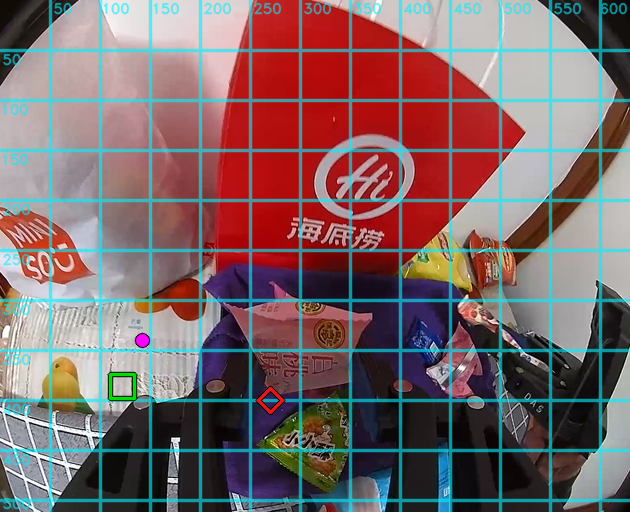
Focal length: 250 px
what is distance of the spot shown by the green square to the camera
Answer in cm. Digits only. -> 15
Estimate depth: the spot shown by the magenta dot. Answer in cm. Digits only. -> 19
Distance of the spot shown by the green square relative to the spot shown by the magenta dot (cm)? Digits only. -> 5
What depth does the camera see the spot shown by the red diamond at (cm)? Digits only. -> 19
